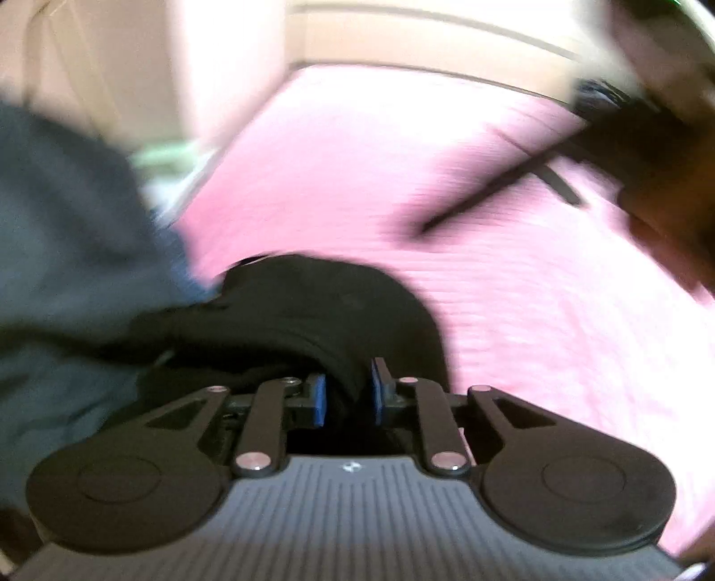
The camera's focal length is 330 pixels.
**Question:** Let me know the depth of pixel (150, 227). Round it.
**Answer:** 27 centimetres.

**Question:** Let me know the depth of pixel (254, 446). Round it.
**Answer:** 7 centimetres.

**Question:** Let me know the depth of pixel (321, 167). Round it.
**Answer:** 54 centimetres.

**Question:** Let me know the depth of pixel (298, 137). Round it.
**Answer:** 62 centimetres.

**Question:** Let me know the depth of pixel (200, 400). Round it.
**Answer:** 9 centimetres.

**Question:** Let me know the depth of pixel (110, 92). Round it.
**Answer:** 42 centimetres.

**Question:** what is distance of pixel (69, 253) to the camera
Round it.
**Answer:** 18 centimetres.

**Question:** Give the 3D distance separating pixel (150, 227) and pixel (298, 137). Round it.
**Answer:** 44 centimetres.

